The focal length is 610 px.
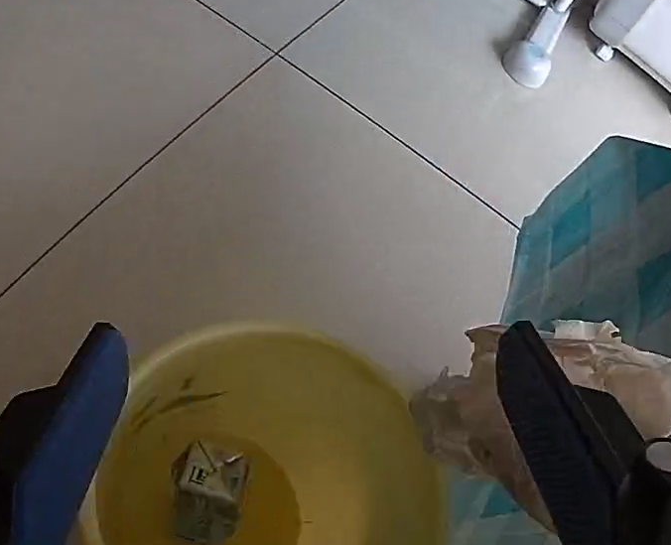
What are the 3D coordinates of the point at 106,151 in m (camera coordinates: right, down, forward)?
(-0.266, -0.136, 0.669)

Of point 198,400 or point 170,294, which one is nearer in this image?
point 198,400

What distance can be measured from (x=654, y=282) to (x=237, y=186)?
0.488 metres

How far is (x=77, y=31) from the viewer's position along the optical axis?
2.391 ft

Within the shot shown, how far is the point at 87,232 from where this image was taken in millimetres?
617

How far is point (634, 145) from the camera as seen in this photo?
0.448 meters

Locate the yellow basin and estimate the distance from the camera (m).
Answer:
(273, 492), 0.519 m

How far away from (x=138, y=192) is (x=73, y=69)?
20.3cm

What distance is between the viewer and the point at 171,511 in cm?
47.3

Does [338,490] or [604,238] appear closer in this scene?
[604,238]

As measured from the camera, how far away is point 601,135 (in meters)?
1.021

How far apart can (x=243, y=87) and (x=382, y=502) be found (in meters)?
0.568

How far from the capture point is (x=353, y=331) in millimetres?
681

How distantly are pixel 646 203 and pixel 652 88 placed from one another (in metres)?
0.978

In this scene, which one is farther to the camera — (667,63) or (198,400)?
(667,63)

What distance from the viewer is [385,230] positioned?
2.485ft

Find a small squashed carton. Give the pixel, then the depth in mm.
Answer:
[205, 497], 489 mm

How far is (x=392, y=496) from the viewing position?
413 millimetres

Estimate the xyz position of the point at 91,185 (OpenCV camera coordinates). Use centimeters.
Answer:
(-27.2, -9.2, 64.4)
